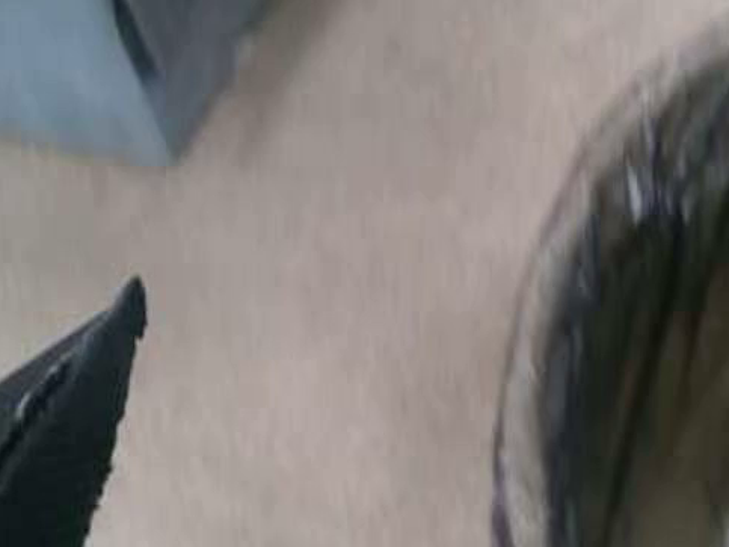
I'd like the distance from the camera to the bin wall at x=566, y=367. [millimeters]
211
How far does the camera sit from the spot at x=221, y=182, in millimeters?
659
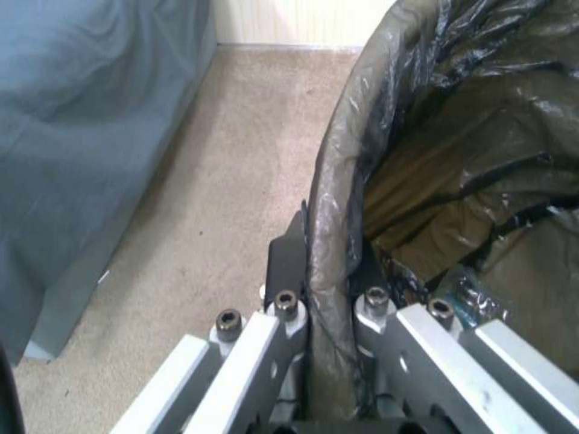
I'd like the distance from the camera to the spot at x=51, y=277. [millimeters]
374
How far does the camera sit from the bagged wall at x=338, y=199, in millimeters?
112
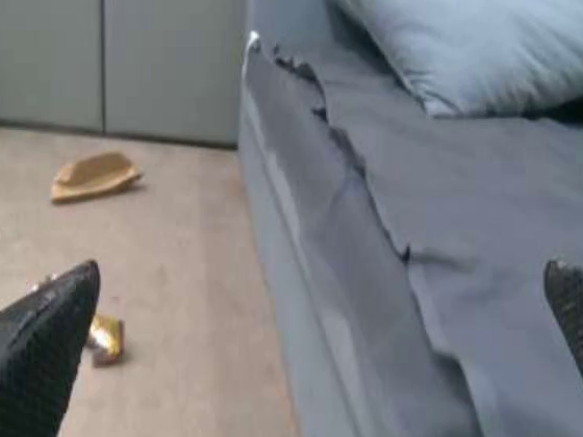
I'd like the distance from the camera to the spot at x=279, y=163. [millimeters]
726
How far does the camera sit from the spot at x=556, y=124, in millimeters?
822
